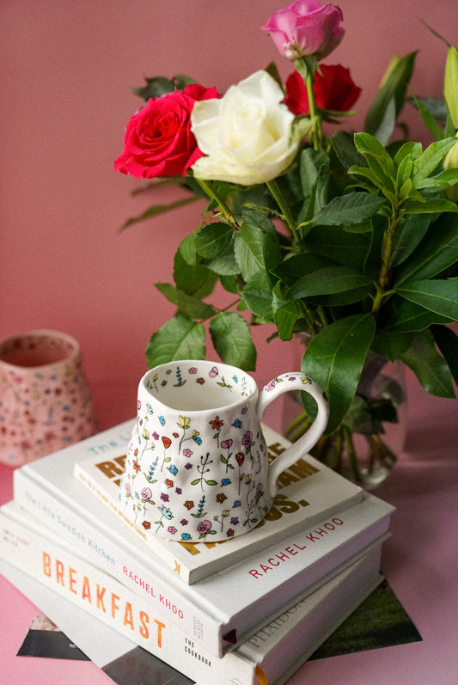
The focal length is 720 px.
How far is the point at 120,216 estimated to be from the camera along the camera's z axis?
0.99m

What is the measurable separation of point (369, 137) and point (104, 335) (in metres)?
0.61

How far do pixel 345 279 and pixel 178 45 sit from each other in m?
0.48

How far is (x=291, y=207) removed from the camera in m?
0.72

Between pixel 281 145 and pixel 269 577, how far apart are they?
0.33 meters

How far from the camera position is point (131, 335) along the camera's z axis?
105cm

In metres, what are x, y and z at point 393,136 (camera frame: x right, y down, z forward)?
(0.22, -0.28, 0.96)

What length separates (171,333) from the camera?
2.38 feet

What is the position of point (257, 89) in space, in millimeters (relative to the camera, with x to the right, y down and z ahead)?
(21, -190, 541)

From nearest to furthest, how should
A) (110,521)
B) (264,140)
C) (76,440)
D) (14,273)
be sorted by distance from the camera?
(264,140)
(110,521)
(76,440)
(14,273)

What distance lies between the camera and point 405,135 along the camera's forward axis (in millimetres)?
911

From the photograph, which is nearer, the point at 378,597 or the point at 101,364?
the point at 378,597

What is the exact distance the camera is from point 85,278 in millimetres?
1021

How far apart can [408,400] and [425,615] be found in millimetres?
410

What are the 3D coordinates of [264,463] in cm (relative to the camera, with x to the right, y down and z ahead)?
(3, 10, 60)

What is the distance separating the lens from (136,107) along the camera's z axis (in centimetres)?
93

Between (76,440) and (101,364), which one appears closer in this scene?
(76,440)

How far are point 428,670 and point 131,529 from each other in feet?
0.91

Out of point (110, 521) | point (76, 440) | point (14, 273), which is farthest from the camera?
point (14, 273)

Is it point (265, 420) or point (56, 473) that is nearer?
point (56, 473)

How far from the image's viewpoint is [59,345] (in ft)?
2.93

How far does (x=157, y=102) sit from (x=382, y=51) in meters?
0.43

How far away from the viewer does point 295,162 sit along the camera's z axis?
0.71 m
